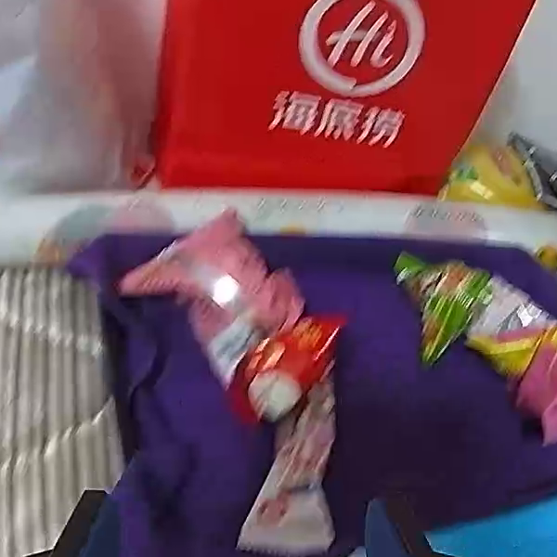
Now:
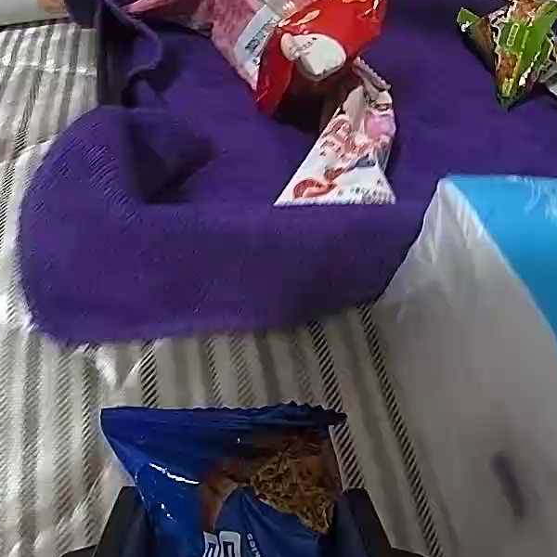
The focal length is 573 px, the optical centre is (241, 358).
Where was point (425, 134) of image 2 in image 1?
[356, 427]
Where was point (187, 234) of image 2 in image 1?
out of view
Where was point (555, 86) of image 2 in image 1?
[473, 330]
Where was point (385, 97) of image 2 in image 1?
[328, 403]
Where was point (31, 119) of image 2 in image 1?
[49, 406]
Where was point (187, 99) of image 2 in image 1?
[173, 395]
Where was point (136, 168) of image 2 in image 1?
[156, 520]
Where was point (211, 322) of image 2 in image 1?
out of view
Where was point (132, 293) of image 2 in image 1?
out of view
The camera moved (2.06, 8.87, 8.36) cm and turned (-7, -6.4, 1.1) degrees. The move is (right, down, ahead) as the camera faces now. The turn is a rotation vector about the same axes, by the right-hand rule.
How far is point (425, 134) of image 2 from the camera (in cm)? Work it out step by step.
Same point in image 1: (356, 427)
Lens distortion: too large to triangulate
Estimated depth ≈ 22.0 cm
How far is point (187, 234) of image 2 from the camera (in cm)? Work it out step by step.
Same point in image 1: out of view, so can't triangulate
Estimated depth ≈ 12.9 cm
